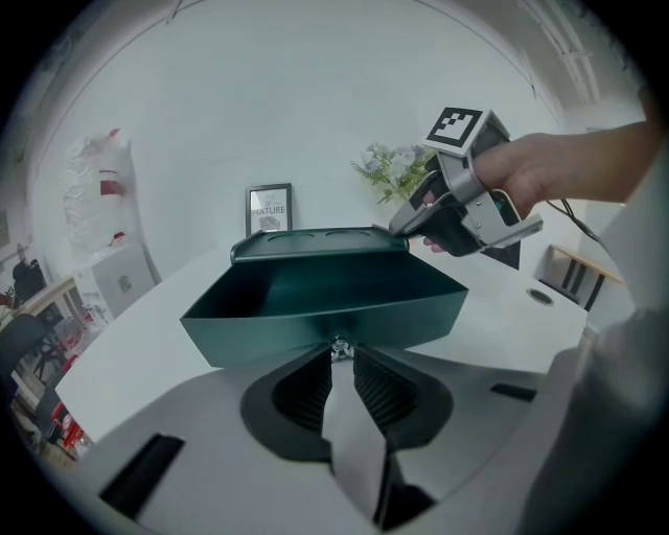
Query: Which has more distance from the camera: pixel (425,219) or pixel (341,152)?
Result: pixel (341,152)
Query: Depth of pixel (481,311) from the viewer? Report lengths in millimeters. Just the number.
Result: 195
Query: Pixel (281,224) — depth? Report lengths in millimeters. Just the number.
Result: 477
